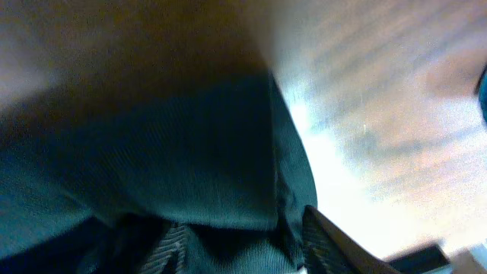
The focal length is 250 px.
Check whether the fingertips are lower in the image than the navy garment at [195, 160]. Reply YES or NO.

YES

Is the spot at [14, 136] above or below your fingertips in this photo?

above

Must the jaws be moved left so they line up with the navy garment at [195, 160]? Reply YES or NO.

YES

